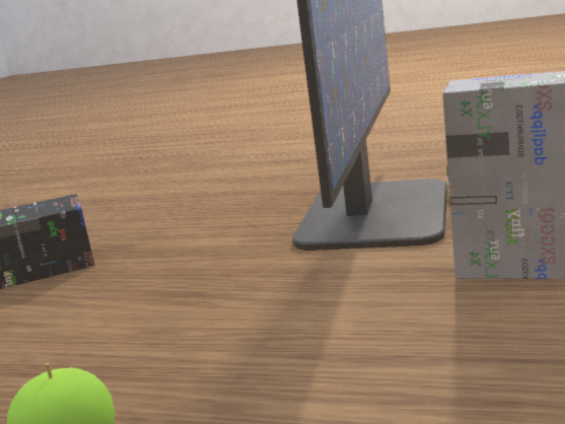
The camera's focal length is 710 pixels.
Under 100 cm from the camera, the box located at (512, 175)? Yes or no?
Yes
Which has the larger distance to the camera, the monitor located at (350, 116) or the spot at (401, 161)?
spot at (401, 161)
Between the monitor located at (350, 116) and the spot at (279, 126), how far is it in cm? No need to be exact. Digits only.
80
what depth is the spot at (425, 183) at
[cm] No need to be exact. Digits only.
93
